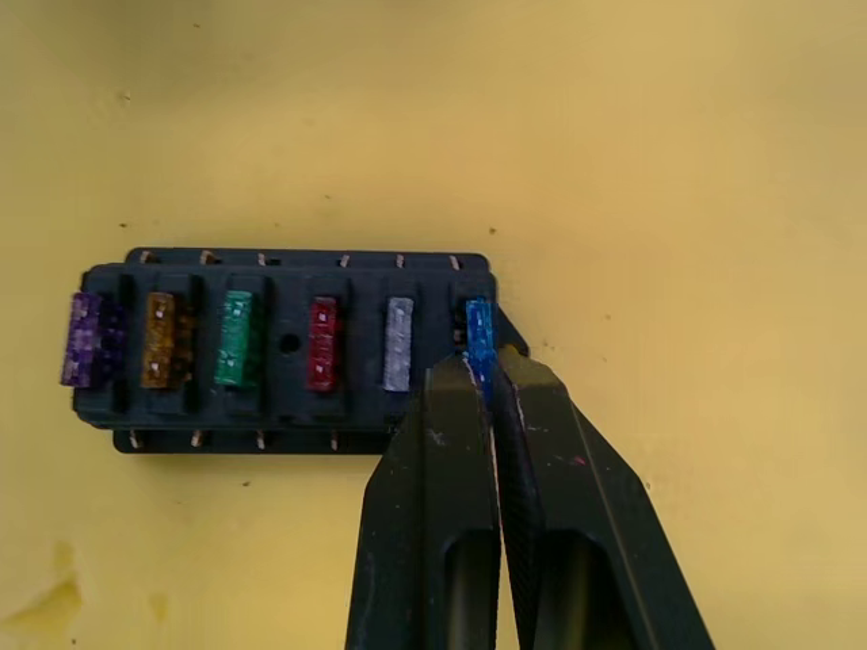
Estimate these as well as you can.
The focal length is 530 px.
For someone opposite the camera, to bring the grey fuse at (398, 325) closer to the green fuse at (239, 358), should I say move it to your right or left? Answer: right
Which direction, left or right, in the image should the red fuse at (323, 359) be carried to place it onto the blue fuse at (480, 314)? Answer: right
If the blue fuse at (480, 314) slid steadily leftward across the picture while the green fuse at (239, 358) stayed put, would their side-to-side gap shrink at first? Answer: yes
